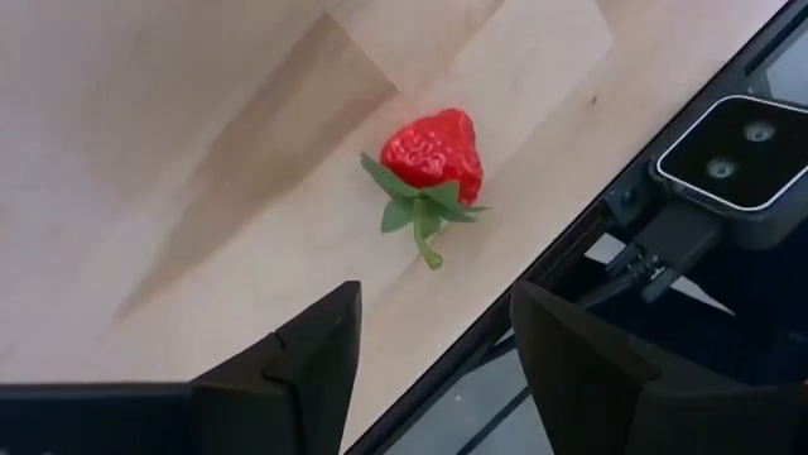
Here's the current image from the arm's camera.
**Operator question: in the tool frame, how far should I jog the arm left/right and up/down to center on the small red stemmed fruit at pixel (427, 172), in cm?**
Left: 0.4 cm, up: 3.0 cm.

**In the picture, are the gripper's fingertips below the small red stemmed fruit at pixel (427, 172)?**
Yes.

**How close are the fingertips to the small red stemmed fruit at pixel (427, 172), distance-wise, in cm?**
3.8 cm.

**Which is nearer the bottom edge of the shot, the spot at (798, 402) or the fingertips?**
The spot at (798, 402).

